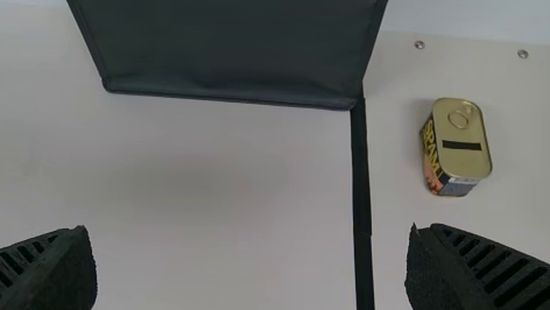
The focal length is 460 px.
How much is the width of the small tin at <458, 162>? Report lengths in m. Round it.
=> 0.06 metres
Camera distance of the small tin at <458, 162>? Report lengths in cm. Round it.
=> 46 centimetres
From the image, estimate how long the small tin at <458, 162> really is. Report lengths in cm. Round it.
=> 11 centimetres
